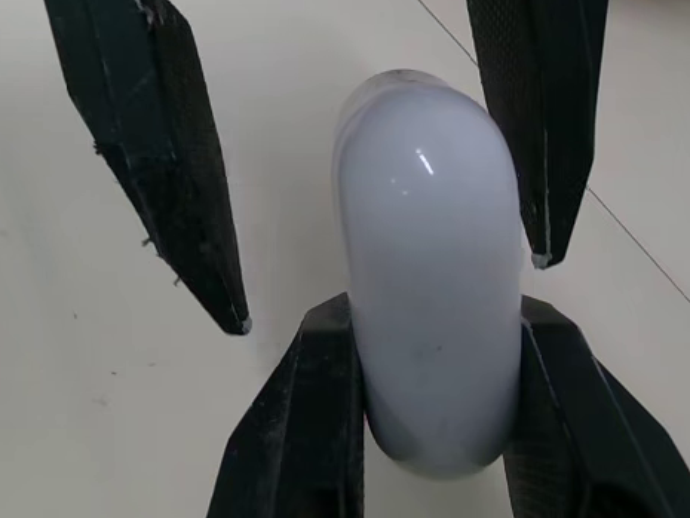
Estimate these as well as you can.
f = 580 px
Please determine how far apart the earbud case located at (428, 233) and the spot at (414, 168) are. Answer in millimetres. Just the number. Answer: 8
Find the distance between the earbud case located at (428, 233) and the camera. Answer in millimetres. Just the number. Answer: 64
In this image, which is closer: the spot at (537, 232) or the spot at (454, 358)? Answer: spot at (454, 358)
